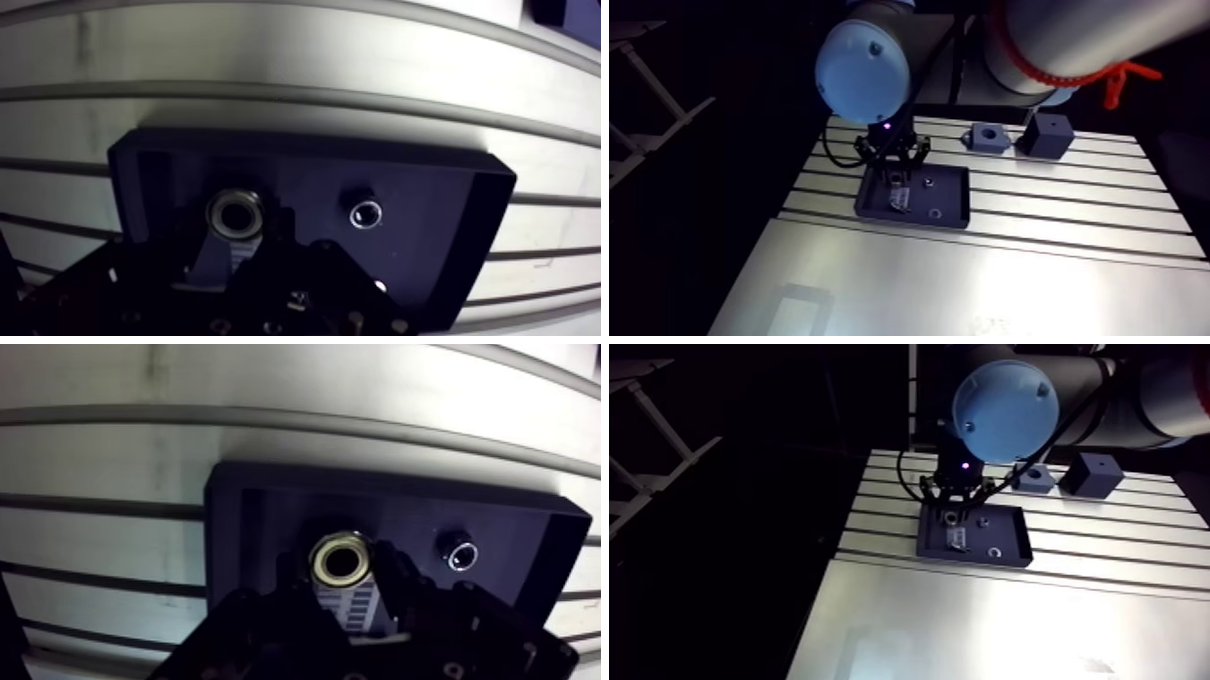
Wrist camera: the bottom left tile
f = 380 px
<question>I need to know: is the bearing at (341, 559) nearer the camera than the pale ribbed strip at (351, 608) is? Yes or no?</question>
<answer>yes</answer>
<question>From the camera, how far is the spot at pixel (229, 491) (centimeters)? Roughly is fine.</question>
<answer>15 cm</answer>
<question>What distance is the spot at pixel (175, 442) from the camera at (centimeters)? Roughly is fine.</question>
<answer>17 cm</answer>
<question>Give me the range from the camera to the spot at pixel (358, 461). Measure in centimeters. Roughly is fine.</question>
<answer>18 cm</answer>
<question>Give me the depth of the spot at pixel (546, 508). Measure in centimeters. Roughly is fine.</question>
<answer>16 cm</answer>
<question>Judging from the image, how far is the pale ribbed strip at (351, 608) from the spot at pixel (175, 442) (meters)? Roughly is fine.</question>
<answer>0.13 m</answer>
